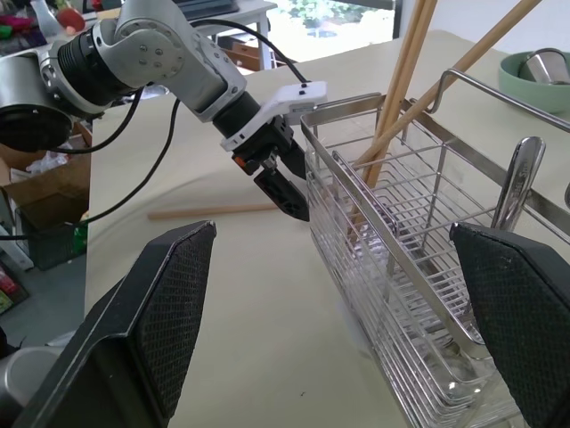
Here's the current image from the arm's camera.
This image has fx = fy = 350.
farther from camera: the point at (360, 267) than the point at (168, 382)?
yes
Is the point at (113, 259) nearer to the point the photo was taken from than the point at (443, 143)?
no
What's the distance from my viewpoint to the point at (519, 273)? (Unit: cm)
around 7.2 centimetres
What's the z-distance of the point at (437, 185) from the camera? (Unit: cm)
around 26.5 centimetres
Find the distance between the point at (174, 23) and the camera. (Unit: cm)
around 27.1 centimetres
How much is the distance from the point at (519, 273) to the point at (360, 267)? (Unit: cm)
around 18.0 centimetres
